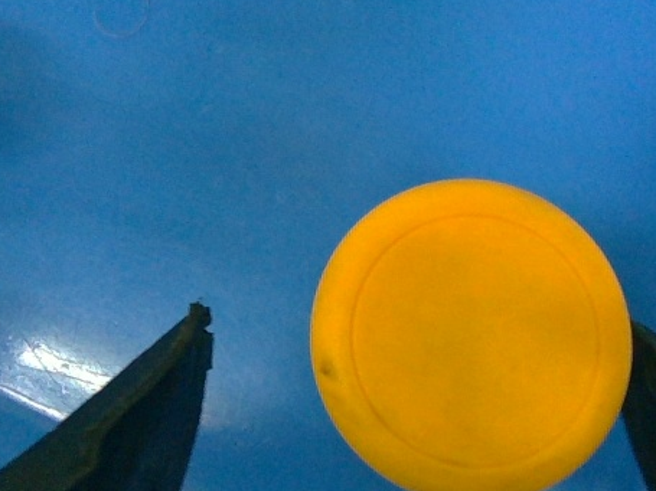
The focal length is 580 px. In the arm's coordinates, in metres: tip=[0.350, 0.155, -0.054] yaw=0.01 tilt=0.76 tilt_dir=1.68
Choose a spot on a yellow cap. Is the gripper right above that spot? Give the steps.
Yellow cap: at (472, 340)
Spot straight below the gripper: (407, 335)
Gap right in the picture ≈ 0.008 m
Gap up in the picture ≈ 0.000 m
Picture right, in the arm's axes = (cos(yaw), sin(yaw)) = (cos(0.01), sin(0.01)) = (1.000, 0.010)
Picture up, in the arm's axes = (-sin(yaw), cos(yaw)) = (-0.010, 1.000)
Move = gap right × picture right + gap up × picture up = 0.008 × (1.000, 0.010) + 0.000 × (-0.010, 1.000) = (0.008, 0.000) m
Target = tip + move = (0.350, 0.155) + (0.008, 0.000) = (0.358, 0.155) m
Distance to move = √(0.008² + 0.000²) = 0.008 m
Lined up (within 0.02 m)? 0.008 < 0.02, so yes
